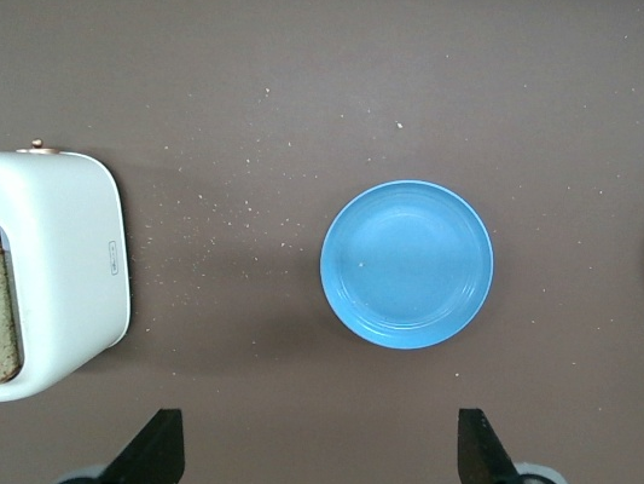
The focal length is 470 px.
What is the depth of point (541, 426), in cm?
59.6
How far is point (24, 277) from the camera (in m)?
0.397
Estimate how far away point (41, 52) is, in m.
0.521
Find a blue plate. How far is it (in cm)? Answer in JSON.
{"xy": [408, 252], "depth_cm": 55.3}
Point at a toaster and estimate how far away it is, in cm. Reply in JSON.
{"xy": [48, 201], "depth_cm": 41.3}
